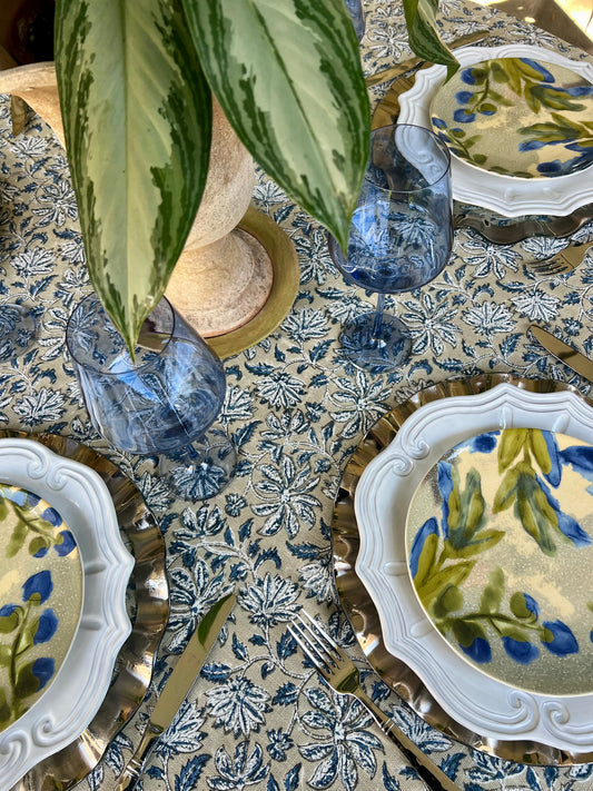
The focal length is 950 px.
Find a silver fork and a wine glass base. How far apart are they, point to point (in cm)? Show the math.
Silver fork: pixel (561, 261), depth ≈ 82.2 cm
Wine glass base: pixel (200, 467), depth ≈ 72.9 cm
Gap in the image plane ≈ 34.9 cm
Depth gap = 82.2 - 72.9 = 9.3 cm
Distance = √(gap in the image plane² + depth gap²) = √(34.9² + 9.3²) = 36.1 cm
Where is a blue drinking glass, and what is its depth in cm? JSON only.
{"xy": [395, 237], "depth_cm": 74.1}
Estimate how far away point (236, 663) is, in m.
0.652
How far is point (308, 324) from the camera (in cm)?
80.7
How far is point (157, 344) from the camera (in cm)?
64.7
